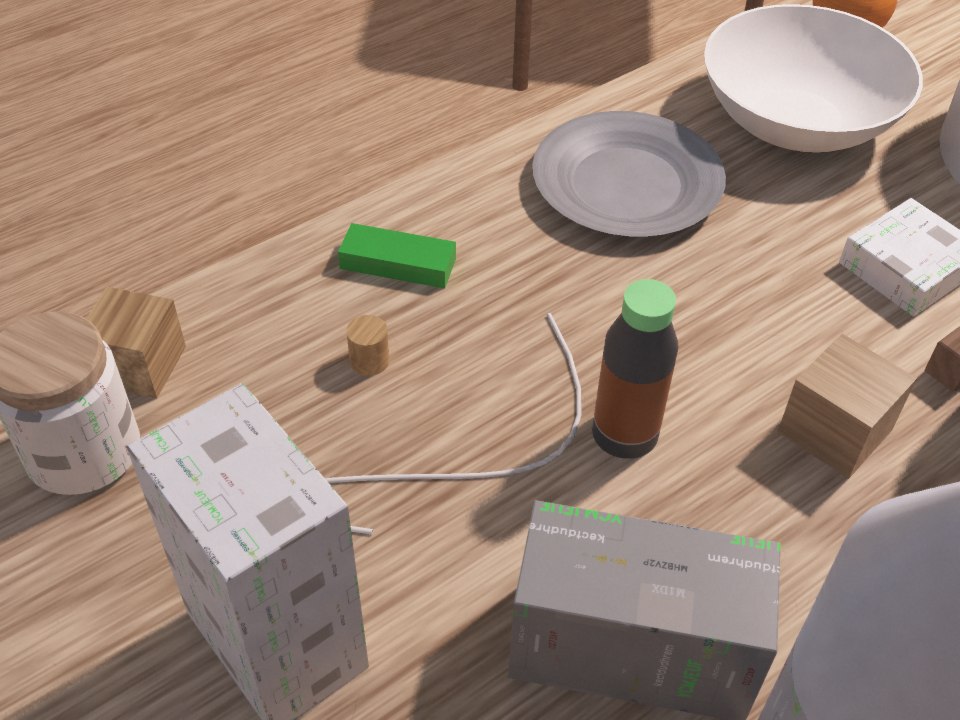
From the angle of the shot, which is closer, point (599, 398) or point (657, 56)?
point (599, 398)

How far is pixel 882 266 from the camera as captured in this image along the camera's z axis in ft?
2.730

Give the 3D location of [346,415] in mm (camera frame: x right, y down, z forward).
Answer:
(-89, 37, 765)

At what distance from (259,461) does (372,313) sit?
0.301 m

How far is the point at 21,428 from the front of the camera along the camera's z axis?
2.181 feet

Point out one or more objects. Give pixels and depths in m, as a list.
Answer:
- cylinder (368, 345): 0.764 m
- bottle (636, 371): 0.679 m

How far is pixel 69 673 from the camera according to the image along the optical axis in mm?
643

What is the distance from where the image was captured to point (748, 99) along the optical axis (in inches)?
38.94

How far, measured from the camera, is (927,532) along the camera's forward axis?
393mm

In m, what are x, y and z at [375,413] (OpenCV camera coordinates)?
(-0.070, 0.036, 0.766)

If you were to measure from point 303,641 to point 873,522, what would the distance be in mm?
291

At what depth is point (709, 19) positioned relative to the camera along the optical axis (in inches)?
86.69

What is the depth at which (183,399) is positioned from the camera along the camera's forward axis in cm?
77.2

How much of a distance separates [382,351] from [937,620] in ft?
1.493

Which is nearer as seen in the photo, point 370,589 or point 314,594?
point 314,594

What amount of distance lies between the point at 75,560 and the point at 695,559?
36.8 cm

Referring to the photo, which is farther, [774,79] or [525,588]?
[774,79]

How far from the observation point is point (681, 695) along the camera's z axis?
61.9 cm
